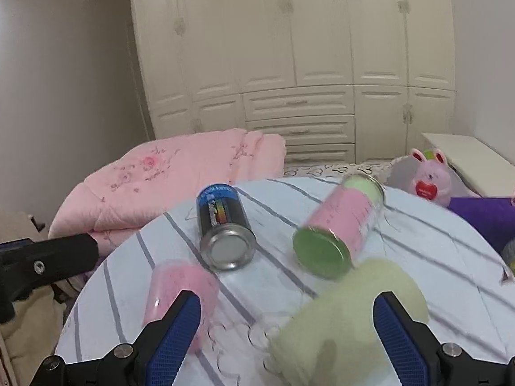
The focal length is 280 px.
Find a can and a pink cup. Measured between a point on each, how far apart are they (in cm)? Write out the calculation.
Can: at (227, 245), depth ≈ 29.1 cm
Pink cup: at (173, 277), depth ≈ 22.5 cm
Offset across the image ≈ 4.4 cm
Depth offset = 29.1 - 22.5 = 6.6 cm
Distance = √(offset across the image² + depth offset²) = √(4.4² + 6.6²) = 7.9 cm
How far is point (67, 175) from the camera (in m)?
1.937
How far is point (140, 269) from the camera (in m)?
0.323
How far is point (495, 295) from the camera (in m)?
0.222
